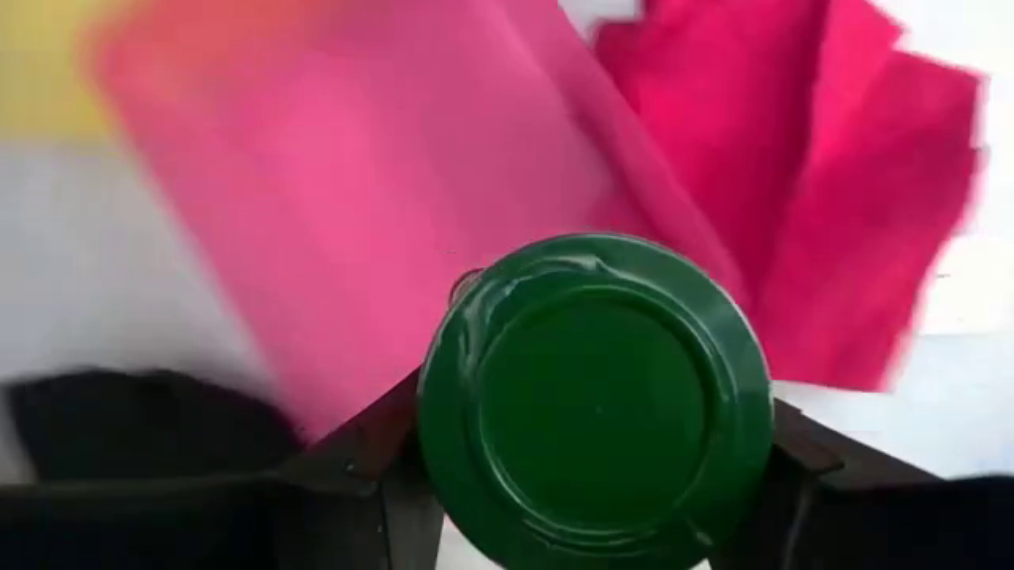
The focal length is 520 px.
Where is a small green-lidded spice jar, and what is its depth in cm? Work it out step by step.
Location: (594, 395)
Edges: (419, 402), (772, 402)
Size in pixels = 772 - 419 = 353 px
Actual size ~ 4.6 cm
Depth = focal length * actual size / size in pixels = 520 * 4.6 / 353 = 6.8 cm
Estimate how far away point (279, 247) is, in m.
0.279
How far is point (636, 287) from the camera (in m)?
0.067
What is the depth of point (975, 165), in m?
0.217
